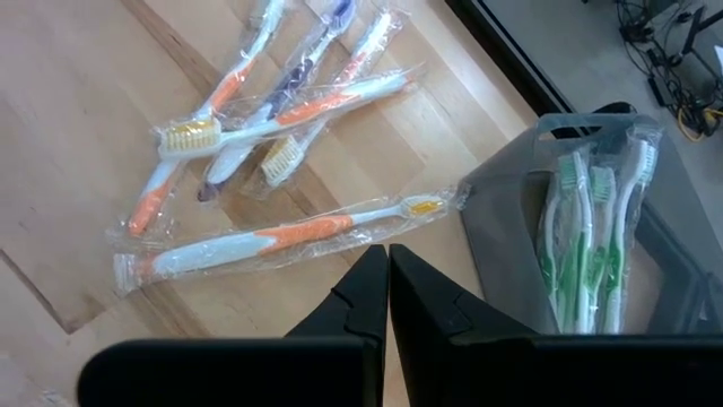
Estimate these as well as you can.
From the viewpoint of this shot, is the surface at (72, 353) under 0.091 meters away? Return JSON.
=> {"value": false}
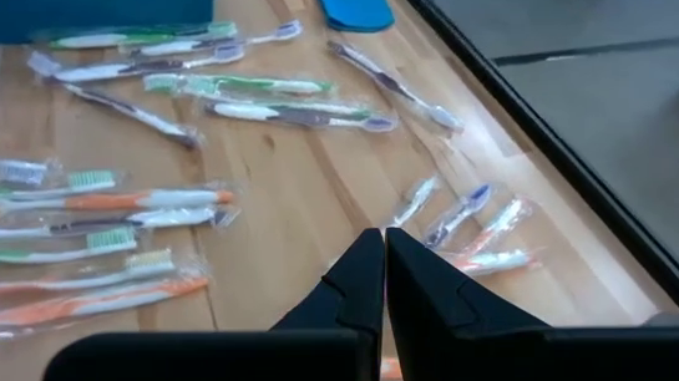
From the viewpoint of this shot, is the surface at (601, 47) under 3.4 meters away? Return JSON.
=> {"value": true}
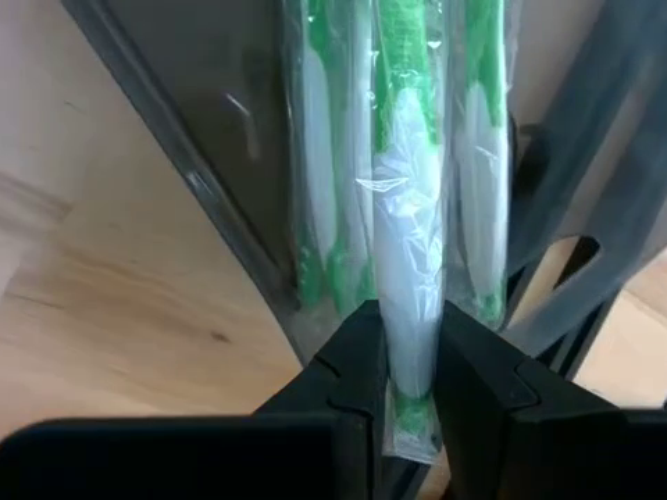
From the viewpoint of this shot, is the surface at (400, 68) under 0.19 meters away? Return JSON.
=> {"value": true}
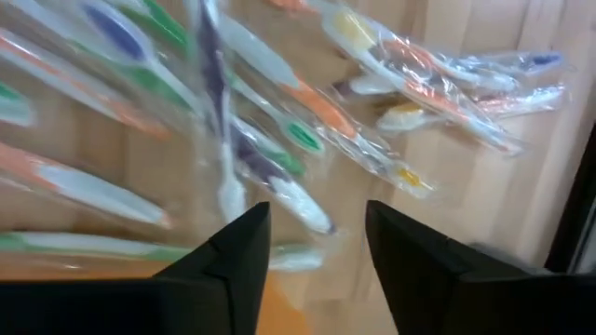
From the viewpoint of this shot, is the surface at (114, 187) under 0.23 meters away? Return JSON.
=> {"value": true}
